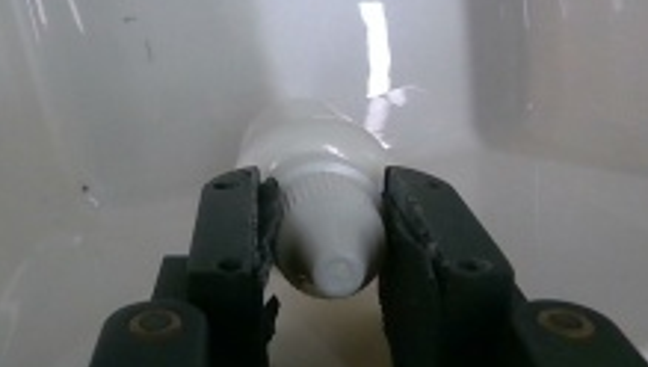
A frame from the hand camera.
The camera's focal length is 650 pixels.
What's the depth to the surface at (616, 353) in inches? Roughly is fine. 3 in
what is distance of the surface at (152, 158) to the camera
Report lengths in inches. Roughly is fine. 8 in
Quick check: how far is the surface at (143, 350) from the surface at (643, 90) in inches? Roughly is fine. 6 in
Find the depth of the surface at (167, 122). Report lengths in inches. Roughly is fine. 8 in
Is the surface at (368, 48) more than 18 in from where the picture was taken? no
Checking: how far is the surface at (643, 90) from my camera right now in inches? Roughly is fine. 7 in
Depth of the surface at (223, 220) from the viewer in inches? Roughly is fine. 3 in
